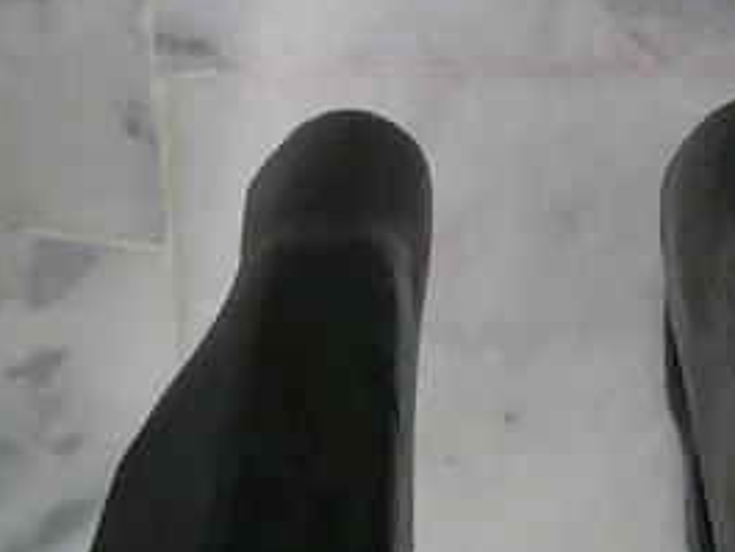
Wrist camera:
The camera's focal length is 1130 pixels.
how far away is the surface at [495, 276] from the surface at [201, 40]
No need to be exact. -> 219 millimeters
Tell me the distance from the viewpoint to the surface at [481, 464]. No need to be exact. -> 656 millimeters
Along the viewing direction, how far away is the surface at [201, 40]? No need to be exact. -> 663 millimeters
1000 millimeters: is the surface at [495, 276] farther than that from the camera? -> No
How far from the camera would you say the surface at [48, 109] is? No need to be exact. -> 691 millimeters
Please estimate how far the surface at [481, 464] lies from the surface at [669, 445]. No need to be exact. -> 105 millimeters
